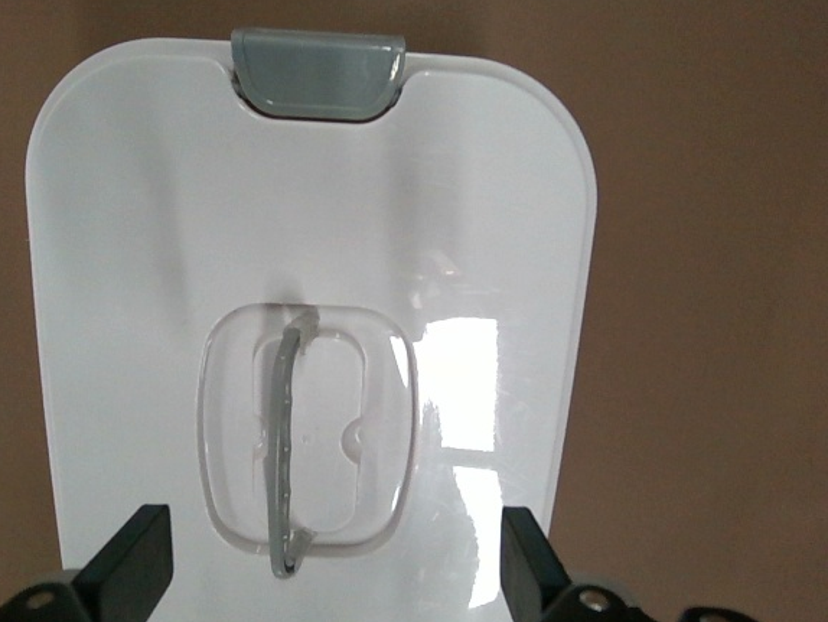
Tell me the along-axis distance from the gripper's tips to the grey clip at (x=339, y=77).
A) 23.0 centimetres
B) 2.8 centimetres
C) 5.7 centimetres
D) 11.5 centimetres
C

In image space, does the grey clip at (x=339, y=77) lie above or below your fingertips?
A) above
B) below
A

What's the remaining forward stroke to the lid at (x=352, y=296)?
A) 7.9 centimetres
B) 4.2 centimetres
A

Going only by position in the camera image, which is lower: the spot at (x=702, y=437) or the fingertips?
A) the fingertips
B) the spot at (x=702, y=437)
A

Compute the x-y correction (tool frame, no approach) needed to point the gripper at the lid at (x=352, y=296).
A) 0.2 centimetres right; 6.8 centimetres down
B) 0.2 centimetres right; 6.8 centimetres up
B

